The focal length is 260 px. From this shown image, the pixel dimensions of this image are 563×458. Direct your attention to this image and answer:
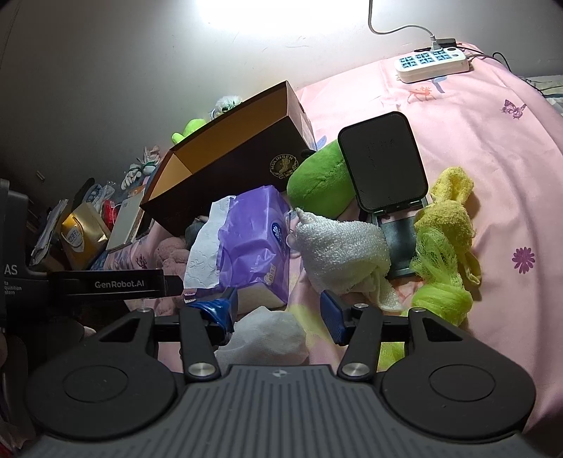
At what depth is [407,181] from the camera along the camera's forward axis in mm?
219

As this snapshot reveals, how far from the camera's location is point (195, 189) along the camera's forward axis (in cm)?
40.5

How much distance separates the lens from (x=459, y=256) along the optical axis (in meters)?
0.188

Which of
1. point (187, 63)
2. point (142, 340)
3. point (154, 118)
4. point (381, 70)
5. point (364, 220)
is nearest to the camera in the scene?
point (142, 340)

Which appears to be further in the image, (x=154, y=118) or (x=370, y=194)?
(x=154, y=118)

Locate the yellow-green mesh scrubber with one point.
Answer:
(443,264)

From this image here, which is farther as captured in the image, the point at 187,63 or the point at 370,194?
the point at 187,63

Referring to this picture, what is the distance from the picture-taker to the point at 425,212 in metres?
0.211

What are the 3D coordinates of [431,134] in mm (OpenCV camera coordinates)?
(227, -142, 328)

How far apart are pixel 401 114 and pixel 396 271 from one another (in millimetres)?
150

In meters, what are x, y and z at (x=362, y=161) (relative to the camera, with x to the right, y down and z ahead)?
(0.077, -0.062, 0.230)

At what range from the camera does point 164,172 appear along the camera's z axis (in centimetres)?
53.9

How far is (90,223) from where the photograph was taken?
2.642 feet

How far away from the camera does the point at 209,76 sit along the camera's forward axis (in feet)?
2.308

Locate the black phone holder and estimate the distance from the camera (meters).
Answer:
(384, 166), 0.224 meters

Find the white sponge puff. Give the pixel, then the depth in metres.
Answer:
[341, 247], 0.217 metres

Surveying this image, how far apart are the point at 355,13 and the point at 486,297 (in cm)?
70.1

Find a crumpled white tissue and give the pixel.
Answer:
(264,338)

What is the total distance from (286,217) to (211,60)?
2.077 feet

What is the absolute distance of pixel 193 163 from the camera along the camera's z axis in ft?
1.998

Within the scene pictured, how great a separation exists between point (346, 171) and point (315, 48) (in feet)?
1.756
